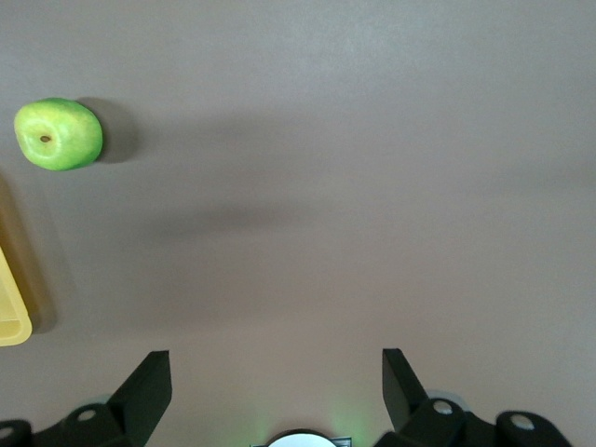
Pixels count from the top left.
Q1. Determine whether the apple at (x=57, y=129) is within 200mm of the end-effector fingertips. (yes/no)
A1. No.

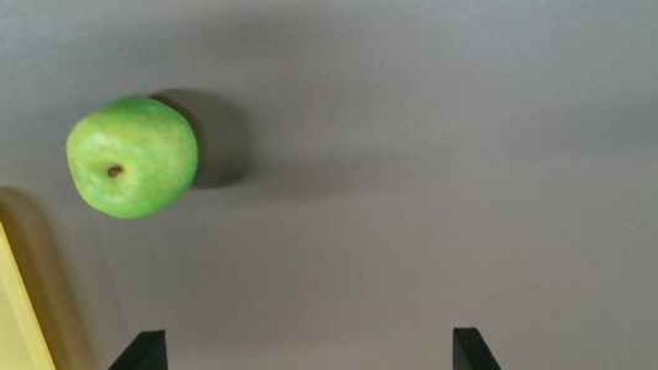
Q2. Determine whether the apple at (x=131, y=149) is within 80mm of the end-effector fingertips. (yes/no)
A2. No.

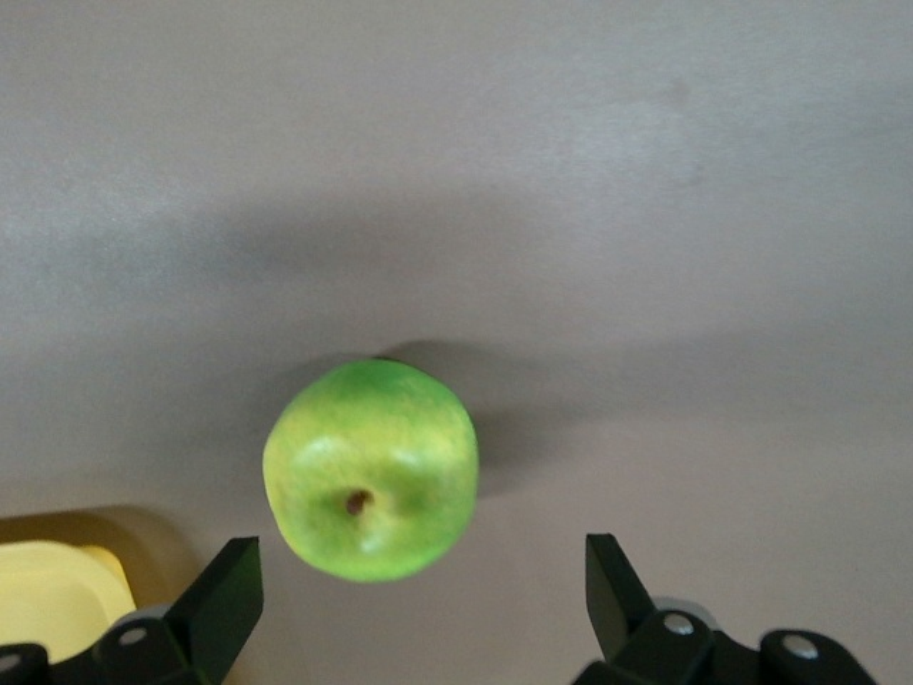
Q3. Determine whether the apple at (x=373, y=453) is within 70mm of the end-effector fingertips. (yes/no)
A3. Yes.

